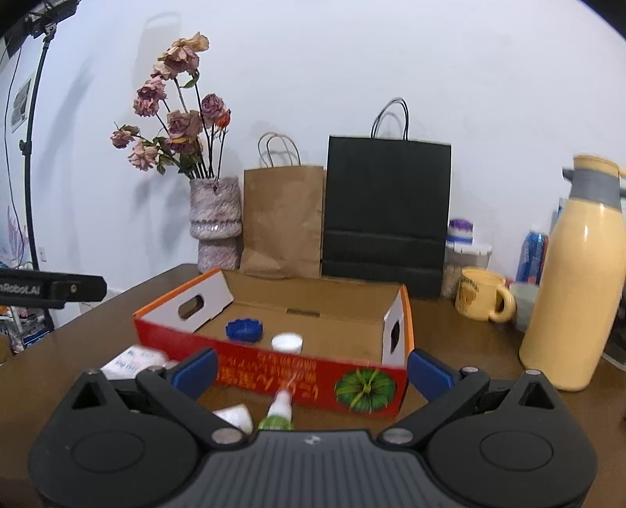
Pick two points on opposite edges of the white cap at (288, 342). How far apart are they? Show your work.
Actual span ≈ 4.3 cm
Opposite edges: (271, 340), (302, 344)
Span in the image = √((302 − 271)² + (344 − 340)²) = 31 px
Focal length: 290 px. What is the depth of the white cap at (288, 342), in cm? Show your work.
Distance from the camera = focal length × actual span ÷ span in the image = 290 × 4.3 ÷ 31 = 40.2 cm
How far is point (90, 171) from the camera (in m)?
0.831
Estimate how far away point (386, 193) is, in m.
0.547
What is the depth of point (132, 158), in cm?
51.7
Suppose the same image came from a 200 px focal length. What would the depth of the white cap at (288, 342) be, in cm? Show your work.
Distance from the camera = focal length × actual span ÷ span in the image = 200 × 4.3 ÷ 31 = 27.7 cm
